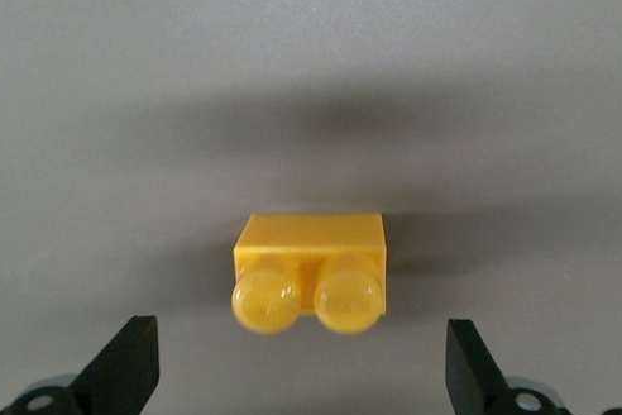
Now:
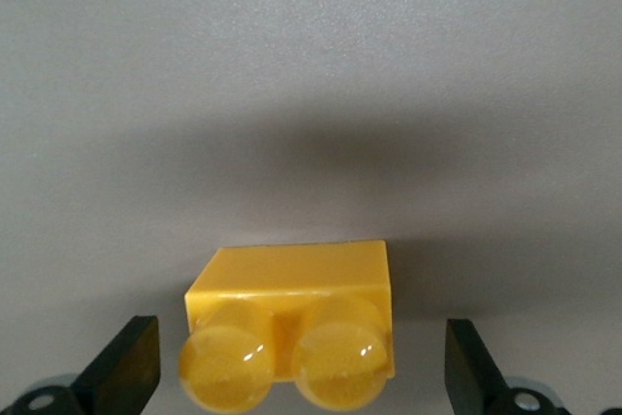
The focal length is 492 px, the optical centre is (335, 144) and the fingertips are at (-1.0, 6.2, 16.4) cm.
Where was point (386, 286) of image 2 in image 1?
[382, 248]
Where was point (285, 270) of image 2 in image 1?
[305, 232]
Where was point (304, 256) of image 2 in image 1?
[319, 222]
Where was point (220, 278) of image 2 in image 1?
[257, 238]
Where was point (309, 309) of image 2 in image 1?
[326, 260]
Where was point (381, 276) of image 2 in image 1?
[378, 239]
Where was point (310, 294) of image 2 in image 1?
[326, 250]
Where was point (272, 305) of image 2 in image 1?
[298, 257]
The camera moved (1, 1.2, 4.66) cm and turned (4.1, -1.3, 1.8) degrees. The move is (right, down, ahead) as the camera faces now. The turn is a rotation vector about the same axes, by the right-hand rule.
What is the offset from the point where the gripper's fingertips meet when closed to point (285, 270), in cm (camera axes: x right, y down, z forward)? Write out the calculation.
Match in image 1: (305, 232)
Lens distortion: small
Corrected for the turn = (305, 232) rotated by (-4.1, 1.3, -1.8) degrees = (319, 269)
Parallax in x = 319 - 285 = 34 px
Pixels from centre = 319 - 335 = -16 px
Depth = (focal length * move right - pixels from centre * move ahead) / parallax = (492 * 1 - (-16) * 4.66) / 34 = (492 - (-74.56)) / 34 = 566.56 / 34 = 16.7 cm
Right of the camera = (x - centre x) * depth / focal length = (285 - 335) * 16.7 / 492 = -1.7 cm
Down from the camera = (y - centre y) * depth / focal length = (270 - 144) * 16.7 / 492 = 4.3 cm
Offset = (right, down, depth) - fingertips = (-1.7, 4.3, 16.7) - (-1.0, 6.2, 16.4) = (-0.7, -1.9, 0.3) cm
Is that point where the fingertips would close? no
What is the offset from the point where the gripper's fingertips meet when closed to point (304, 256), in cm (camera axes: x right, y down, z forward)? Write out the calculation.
Match in image 1: (319, 222)
Lens distortion: small
Corrected for the turn = (319, 222) rotated by (-4.1, 1.3, -1.8) degrees = (333, 259)
Parallax in x = 333 - 304 = 29 px
Pixels from centre = 333 - 335 = -2 px
Depth = (focal length * move right - pixels from centre * move ahead) / parallax = (492 * 1 - (-2) * 4.66) / 29 = (492 - (-9.32)) / 29 = 501.32 / 29 = 17.3 cm
Right of the camera = (x - centre x) * depth / focal length = (304 - 335) * 17.3 / 492 = -1.1 cm
Down from the camera = (y - centre y) * depth / focal length = (256 - 144) * 17.3 / 492 = 3.9 cm
Offset = (right, down, depth) - fingertips = (-1.1, 3.9, 17.3) - (-1.0, 6.2, 16.4) = (-0.1, -2.3, 0.9) cm
Is that point where the fingertips would close? no
